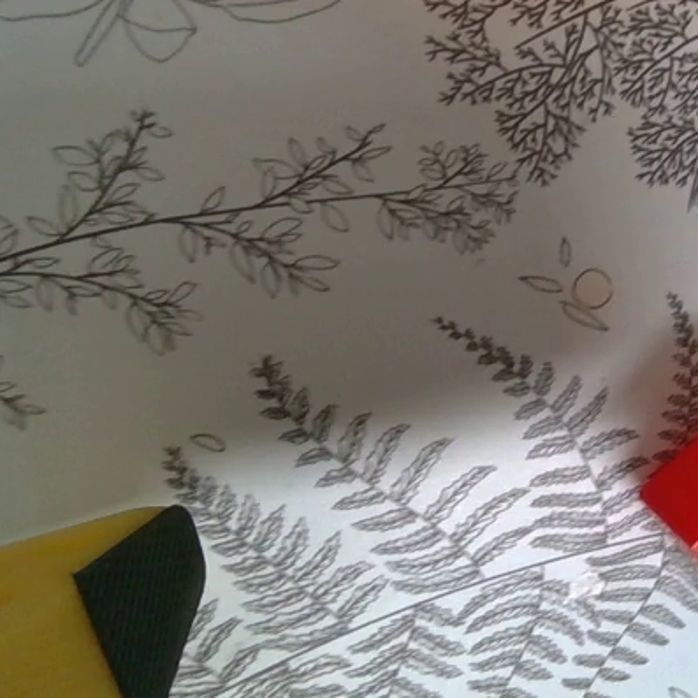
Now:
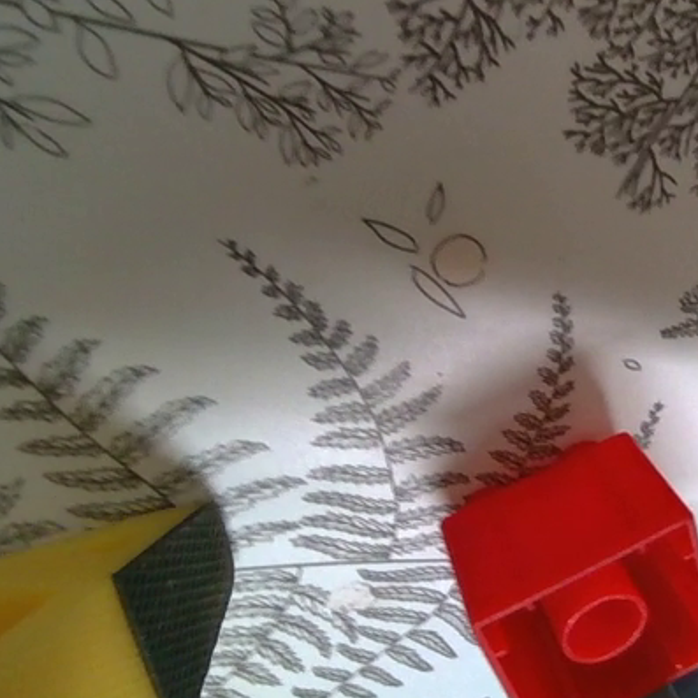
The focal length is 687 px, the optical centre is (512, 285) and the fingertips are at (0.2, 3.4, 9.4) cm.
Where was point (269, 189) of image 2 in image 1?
[454, 274]
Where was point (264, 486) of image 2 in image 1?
[501, 500]
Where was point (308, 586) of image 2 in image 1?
[552, 581]
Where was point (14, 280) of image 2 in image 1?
[312, 383]
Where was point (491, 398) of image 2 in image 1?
[645, 388]
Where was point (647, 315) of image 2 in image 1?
out of view
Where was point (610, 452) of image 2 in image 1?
out of view
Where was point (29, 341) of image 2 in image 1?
[327, 425]
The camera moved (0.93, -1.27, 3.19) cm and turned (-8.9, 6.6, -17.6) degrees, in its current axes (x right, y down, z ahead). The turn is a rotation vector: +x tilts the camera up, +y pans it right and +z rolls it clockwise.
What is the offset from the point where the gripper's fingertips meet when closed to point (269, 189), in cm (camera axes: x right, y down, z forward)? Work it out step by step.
Match in image 1: (454, 274)
Lens distortion: small
With the camera's turn undone = (454, 274) rotated by (8.9, -6.6, 17.6) degrees = (396, 137)
Shift in x = 396 - 269 = 127 px
Pixels from centre = 396 - 512 = -116 px
Depth = (focal length * move right - pixels from centre * move ahead) / shift = (687 * 0.93 - (-116) * 3.19) / 127 = (638.91 - (-370.04)) / 127 = 1008.95 / 127 = 7.9 cm
Right of the camera = (x - centre x) * depth / focal length = (269 - 512) * 7.9 / 687 = -2.8 cm
Down from the camera = (y - centre y) * depth / focal length = (189 - 285) * 7.9 / 687 = -1.1 cm
From the fingertips = (right, down, depth) - fingertips = (-2.8, -1.1, 7.9) - (0.2, 3.4, 9.4) = (-3.0, -4.5, -1.5) cm
Is that point where the fingertips would close? no
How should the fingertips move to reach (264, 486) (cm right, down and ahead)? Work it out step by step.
Match in image 1: (501, 500)
Lens distortion: small
With the camera's turn undone = (501, 500) rotated by (8.9, -6.6, 17.6) degrees = (377, 366)
Shift in y = 366 - 486 = -120 px
Pixels from centre = 366 - 285 = 81 px
Depth = (focal length * move down - pixels from centre * move ahead) / shift = (687 * (-1.27) - 81 * 3.19) / (-120) = (-872.49 - 258.39) / (-120) = -1130.88 / (-120) = 9.4 cm
Right of the camera = (x - centre x) * depth / focal length = (264 - 512) * 9.4 / 687 = -3.4 cm
Down from the camera = (y - centre y) * depth / focal length = (486 - 285) * 9.4 / 687 = 2.8 cm
From the fingertips = (right, down, depth) - fingertips = (-3.4, 2.8, 9.4) - (0.2, 3.4, 9.4) = (-3.6, -0.6, 0.0) cm
Is that point where the fingertips would close? maybe
